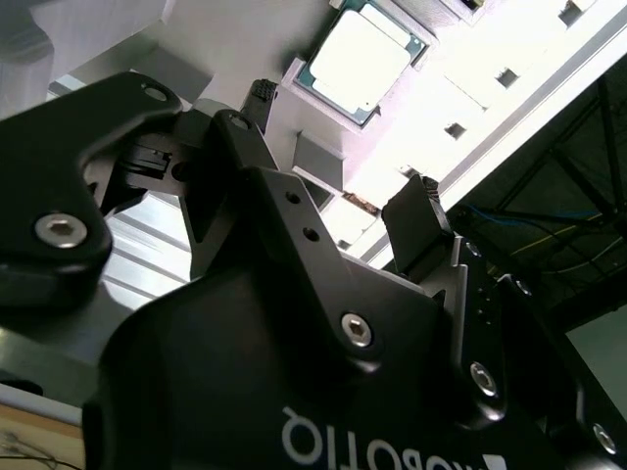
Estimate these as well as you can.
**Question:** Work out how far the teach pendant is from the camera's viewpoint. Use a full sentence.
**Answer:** I can't spot any teach pendant.

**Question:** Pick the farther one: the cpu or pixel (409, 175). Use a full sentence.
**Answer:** Of the cpu and pixel (409, 175), the more remote from the camera is pixel (409, 175).

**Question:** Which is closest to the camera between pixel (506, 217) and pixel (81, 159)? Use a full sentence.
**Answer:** Looking at pixel (506, 217) and pixel (81, 159), the camera sits closer to pixel (81, 159).

